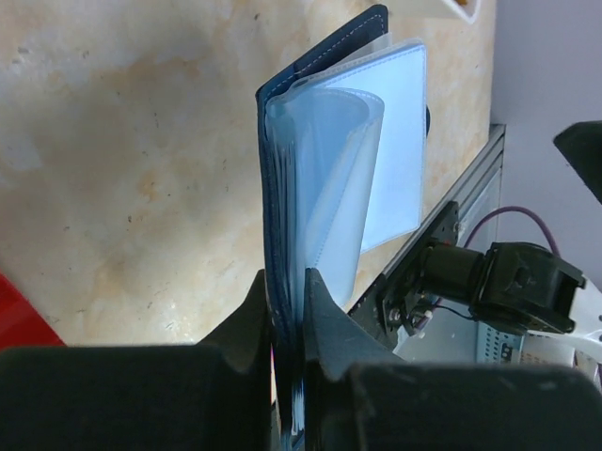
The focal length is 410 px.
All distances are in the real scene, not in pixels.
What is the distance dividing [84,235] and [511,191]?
2.318 feet

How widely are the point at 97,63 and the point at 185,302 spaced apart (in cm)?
12.9

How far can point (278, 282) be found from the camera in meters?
0.102

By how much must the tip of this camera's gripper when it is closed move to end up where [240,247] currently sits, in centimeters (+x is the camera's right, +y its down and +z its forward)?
(-3.4, -0.6, 10.3)

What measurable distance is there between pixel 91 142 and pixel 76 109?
0.56 inches

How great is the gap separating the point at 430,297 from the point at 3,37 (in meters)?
0.469

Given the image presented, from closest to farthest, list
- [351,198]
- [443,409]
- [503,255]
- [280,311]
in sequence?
1. [443,409]
2. [280,311]
3. [351,198]
4. [503,255]

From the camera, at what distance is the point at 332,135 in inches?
5.17

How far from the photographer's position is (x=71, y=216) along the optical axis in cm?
16.9

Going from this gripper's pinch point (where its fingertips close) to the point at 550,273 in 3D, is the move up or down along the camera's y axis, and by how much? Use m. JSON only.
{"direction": "down", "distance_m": 0.026}

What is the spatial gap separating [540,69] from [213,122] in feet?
1.802

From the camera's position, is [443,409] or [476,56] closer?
[443,409]

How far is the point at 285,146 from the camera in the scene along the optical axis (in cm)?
11.0

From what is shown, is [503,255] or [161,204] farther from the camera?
[503,255]

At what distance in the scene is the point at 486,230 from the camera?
70.1cm

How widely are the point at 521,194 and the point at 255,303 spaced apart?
2.332 ft

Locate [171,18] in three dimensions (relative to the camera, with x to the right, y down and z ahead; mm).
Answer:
(-59, -95, 184)

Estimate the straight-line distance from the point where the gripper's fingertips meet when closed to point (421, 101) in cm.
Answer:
8.6

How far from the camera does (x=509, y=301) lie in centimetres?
38.4

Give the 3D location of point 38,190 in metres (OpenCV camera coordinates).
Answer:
(-0.104, -0.014, 0.157)

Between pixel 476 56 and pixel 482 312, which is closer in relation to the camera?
pixel 482 312

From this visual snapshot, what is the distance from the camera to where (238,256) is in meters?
0.253

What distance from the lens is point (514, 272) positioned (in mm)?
392

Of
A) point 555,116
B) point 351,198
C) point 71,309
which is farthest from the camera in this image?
point 555,116

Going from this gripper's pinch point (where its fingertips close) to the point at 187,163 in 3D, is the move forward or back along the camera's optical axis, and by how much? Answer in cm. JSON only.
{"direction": "forward", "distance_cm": 5.9}

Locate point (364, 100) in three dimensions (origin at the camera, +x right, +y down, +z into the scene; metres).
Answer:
(0.023, -0.045, 0.147)

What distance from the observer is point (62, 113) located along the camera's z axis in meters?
0.157
